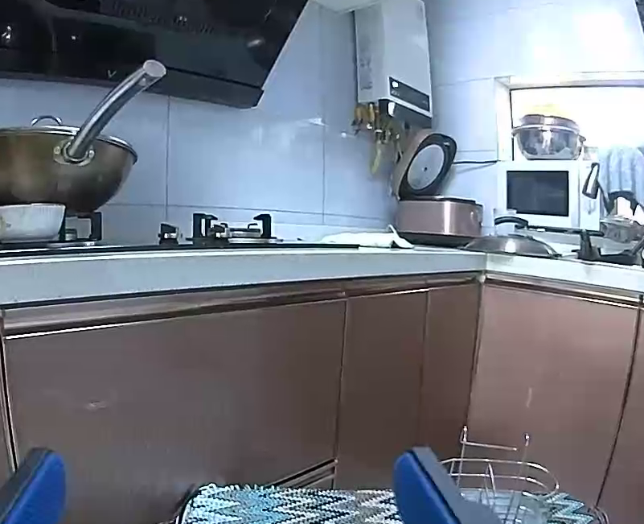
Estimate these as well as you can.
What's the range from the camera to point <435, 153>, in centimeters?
184.1 centimeters.
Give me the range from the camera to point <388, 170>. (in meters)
1.886 meters.
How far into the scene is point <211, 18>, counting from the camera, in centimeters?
103.7 centimeters.
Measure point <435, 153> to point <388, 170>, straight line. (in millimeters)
195 millimeters.
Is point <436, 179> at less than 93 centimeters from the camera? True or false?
False.
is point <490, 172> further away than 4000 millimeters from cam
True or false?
False.
